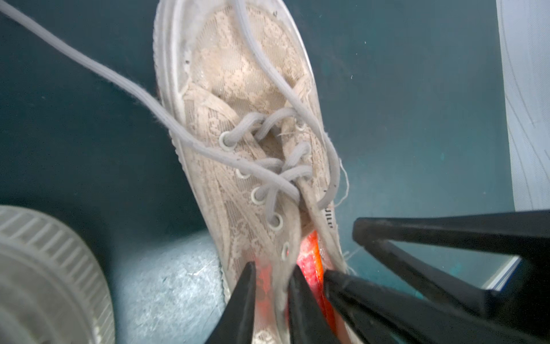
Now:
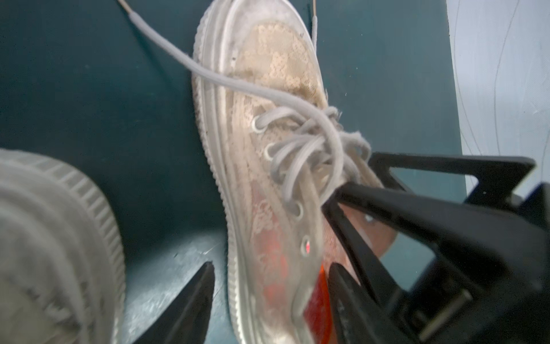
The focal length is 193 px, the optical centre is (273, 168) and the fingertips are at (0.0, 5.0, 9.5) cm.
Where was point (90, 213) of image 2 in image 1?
[52, 264]
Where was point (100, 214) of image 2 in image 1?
[68, 259]
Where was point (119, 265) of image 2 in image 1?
[99, 302]
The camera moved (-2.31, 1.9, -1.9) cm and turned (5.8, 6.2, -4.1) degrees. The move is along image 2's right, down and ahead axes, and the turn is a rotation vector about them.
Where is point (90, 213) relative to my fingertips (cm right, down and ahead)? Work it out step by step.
Same point in image 1: (52, 264)
Lens distortion: small
Without the rotation = (52, 264) rotated by (-5.8, -6.2, 4.1) degrees = (-29, 287)
Disparity in x = -29 − 90 = -119 px
Pixels from centre = -29 − 273 = -302 px
Depth = (focal length × move right − pixels from centre × move ahead) ÷ disparity = (193 × (-2.31) − (-302) × (-1.9)) ÷ (-119) = (-445.83 − 573.8) ÷ (-119) = -1019.63 ÷ (-119) = 8.6 cm
Right of the camera = (x − centre x) × depth ÷ focal length = (90 − 273) × 8.6 ÷ 193 = -8.2 cm
Down from the camera = (y − centre y) × depth ÷ focal length = (213 − 168) × 8.6 ÷ 193 = 2.0 cm
From the fingertips = (right, down, depth) − fingertips = (-8.2, 2.0, 8.6) − (0.0, 5.0, 9.5) = (-8.2, -3.0, -0.9) cm
If I closed now, would that point be between the fingertips? no
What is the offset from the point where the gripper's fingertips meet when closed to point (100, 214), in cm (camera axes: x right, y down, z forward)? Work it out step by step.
Same point in image 1: (68, 259)
Lens distortion: small
Without the rotation = (68, 259) rotated by (-5.8, -6.2, 4.1) degrees = (-5, 281)
Disparity in x = -5 − 100 = -105 px
Pixels from centre = -5 − 273 = -278 px
Depth = (focal length × move right − pixels from centre × move ahead) ÷ disparity = (193 × (-2.31) − (-278) × (-1.9)) ÷ (-105) = (-445.83 − 528.2) ÷ (-105) = -974.03 ÷ (-105) = 9.3 cm
Right of the camera = (x − centre x) × depth ÷ focal length = (100 − 273) × 9.3 ÷ 193 = -8.3 cm
Down from the camera = (y − centre y) × depth ÷ focal length = (214 − 168) × 9.3 ÷ 193 = 2.2 cm
From the fingertips = (right, down, depth) − fingertips = (-8.3, 2.2, 9.3) − (0.0, 5.0, 9.5) = (-8.3, -2.8, -0.2) cm
If I closed now, would that point be between the fingertips? no
